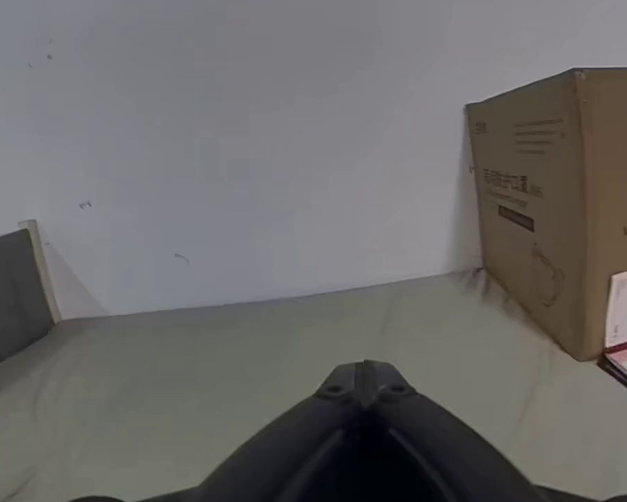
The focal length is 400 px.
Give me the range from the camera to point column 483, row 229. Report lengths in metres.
Roughly 1.092 m.
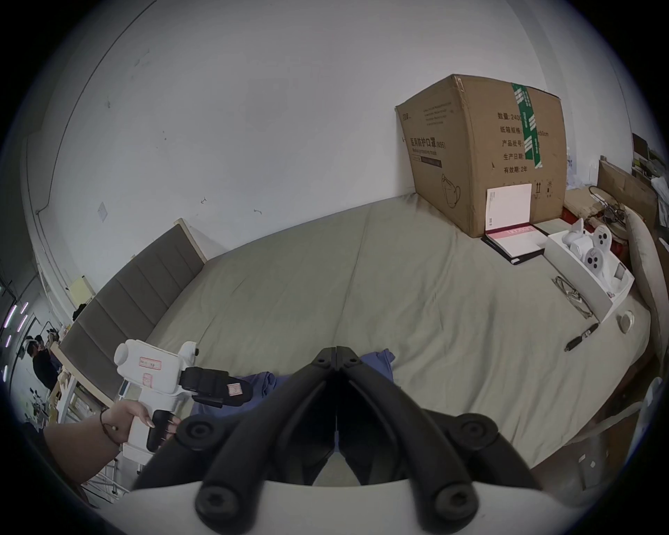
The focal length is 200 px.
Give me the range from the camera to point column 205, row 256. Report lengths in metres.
Roughly 1.292 m.
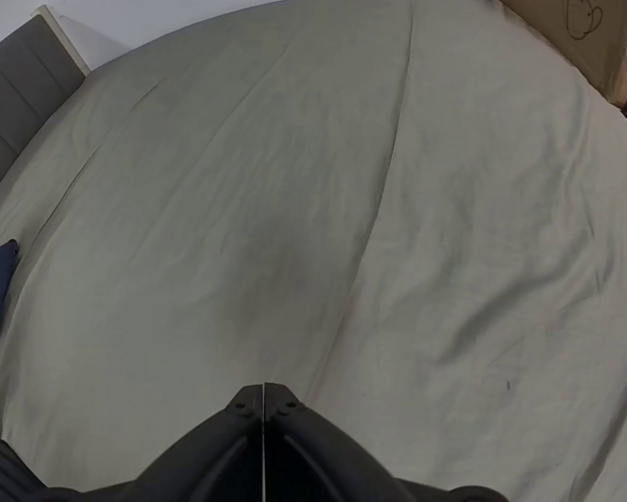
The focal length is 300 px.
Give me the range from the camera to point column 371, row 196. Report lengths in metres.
Roughly 0.281 m.
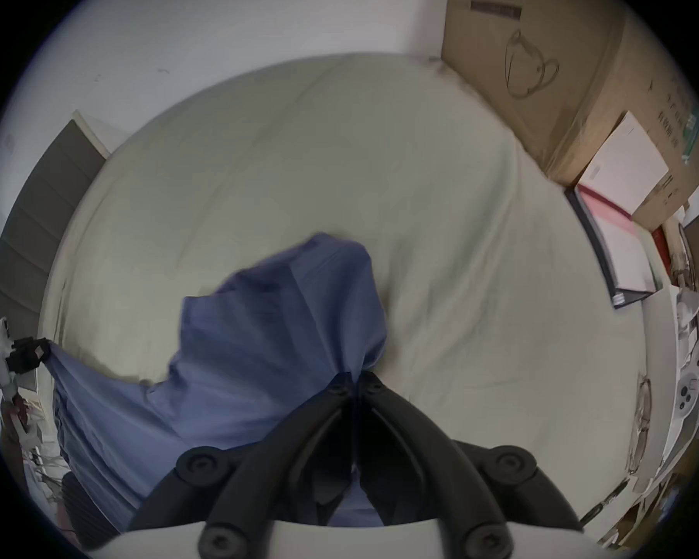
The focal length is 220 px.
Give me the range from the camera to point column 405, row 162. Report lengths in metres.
Roughly 0.191 m.
